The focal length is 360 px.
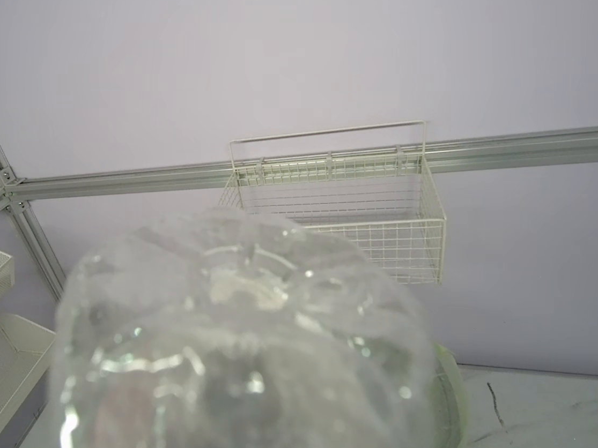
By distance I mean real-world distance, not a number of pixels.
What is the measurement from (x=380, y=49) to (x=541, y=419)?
22.44 inches

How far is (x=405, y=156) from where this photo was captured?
1.718 feet

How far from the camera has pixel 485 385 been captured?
693 mm

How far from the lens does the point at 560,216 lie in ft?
1.90

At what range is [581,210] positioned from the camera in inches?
22.49

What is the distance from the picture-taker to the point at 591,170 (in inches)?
21.33

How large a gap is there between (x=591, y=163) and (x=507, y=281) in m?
0.19

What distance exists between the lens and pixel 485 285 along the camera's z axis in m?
0.65

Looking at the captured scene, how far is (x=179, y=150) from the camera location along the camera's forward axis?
562 millimetres

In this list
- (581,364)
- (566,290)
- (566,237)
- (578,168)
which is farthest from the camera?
(581,364)

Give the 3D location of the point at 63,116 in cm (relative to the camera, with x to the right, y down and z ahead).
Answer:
(-40.4, -17.4, 54.8)

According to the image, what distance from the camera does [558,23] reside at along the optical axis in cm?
45.1

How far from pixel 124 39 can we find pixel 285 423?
554 millimetres

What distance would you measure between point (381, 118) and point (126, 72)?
37.5 cm

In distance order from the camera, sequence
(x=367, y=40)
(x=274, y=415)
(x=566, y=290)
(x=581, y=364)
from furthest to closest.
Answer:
1. (x=581, y=364)
2. (x=566, y=290)
3. (x=367, y=40)
4. (x=274, y=415)

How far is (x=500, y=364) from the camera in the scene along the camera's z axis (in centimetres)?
73.6

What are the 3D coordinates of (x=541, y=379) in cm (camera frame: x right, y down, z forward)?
(38.2, 23.7, 70.0)

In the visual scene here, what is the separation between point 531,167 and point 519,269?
0.16 m

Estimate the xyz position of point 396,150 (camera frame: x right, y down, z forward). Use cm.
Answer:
(12.5, -9.5, 53.4)

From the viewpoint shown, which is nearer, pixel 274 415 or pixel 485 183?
pixel 274 415

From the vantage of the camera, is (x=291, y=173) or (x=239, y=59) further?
(x=291, y=173)

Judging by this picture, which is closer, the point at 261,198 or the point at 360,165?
the point at 360,165

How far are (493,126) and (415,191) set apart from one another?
117mm
